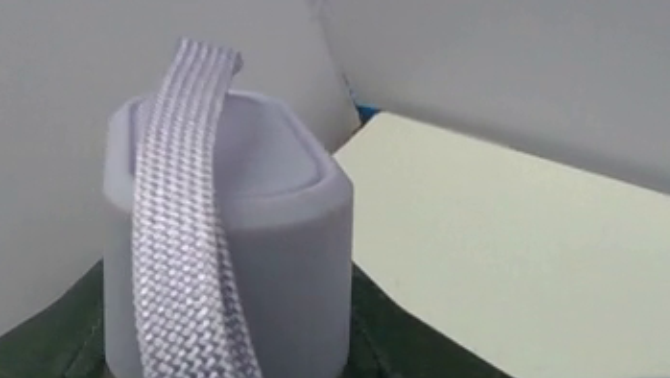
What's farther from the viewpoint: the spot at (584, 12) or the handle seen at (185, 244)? spot at (584, 12)
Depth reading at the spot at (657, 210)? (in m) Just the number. 0.715
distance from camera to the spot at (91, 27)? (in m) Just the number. 0.740
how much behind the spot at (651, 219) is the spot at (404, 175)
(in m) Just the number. 0.148
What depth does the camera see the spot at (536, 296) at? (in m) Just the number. 0.689
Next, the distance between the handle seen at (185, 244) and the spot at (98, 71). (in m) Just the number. 0.715
